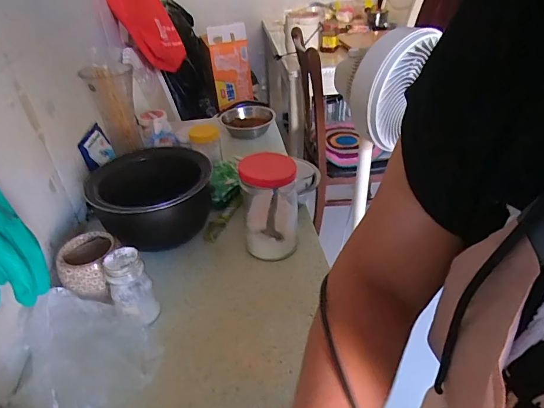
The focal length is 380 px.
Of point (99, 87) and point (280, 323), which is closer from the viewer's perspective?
point (280, 323)

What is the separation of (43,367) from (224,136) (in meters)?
0.721

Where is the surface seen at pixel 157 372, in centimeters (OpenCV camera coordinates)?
(-15.5, 22.9, 51.4)

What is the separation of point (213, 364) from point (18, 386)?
251mm

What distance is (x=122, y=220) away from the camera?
0.686m

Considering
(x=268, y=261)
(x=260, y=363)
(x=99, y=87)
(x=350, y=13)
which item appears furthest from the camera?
(x=350, y=13)

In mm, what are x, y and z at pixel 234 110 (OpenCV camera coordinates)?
(-116, -288, 1172)

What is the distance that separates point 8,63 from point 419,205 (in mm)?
655

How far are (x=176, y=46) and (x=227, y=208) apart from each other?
0.906 meters

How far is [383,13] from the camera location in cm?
217.9

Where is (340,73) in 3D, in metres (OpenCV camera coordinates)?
(0.180, -0.345, 1.001)

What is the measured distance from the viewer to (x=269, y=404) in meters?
0.479

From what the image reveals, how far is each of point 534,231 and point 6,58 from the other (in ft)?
2.371

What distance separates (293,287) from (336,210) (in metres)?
1.338

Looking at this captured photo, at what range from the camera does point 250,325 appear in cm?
57.8

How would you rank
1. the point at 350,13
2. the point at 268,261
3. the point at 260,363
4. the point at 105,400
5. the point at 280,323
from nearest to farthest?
the point at 105,400 → the point at 260,363 → the point at 280,323 → the point at 268,261 → the point at 350,13

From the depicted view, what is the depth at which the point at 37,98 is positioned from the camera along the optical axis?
0.654 meters

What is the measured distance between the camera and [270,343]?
55.3 centimetres

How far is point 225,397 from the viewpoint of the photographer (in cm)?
49.2

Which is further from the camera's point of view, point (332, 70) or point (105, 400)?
point (332, 70)

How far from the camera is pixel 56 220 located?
0.677m

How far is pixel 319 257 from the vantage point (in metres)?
0.704

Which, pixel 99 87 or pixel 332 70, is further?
pixel 332 70
